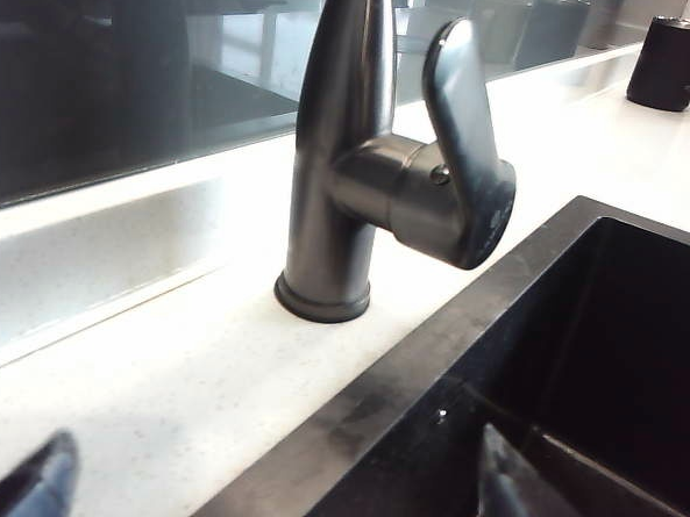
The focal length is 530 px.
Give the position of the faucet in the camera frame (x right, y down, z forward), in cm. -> 3.8, -1.5, 18.0
